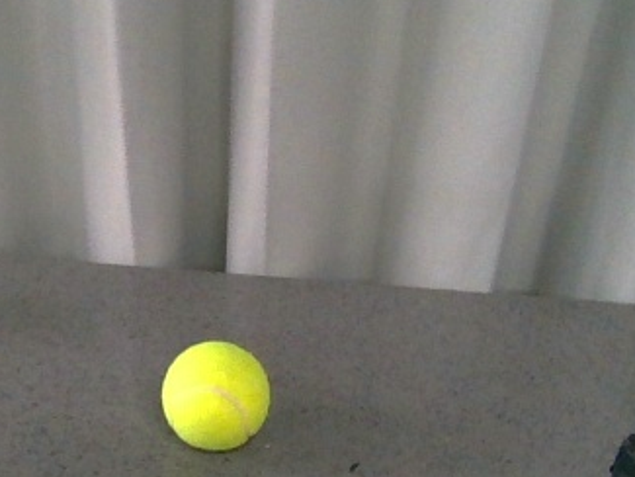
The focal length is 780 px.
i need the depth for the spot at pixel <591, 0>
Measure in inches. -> 24.0 in
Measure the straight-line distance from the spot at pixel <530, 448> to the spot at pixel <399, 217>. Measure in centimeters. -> 24.3 cm
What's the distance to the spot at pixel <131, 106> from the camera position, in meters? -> 0.607 m
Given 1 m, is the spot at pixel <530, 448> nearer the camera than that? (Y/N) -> Y
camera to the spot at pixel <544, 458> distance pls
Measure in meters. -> 0.514 m
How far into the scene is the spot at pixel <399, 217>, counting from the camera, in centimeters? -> 69.6 cm
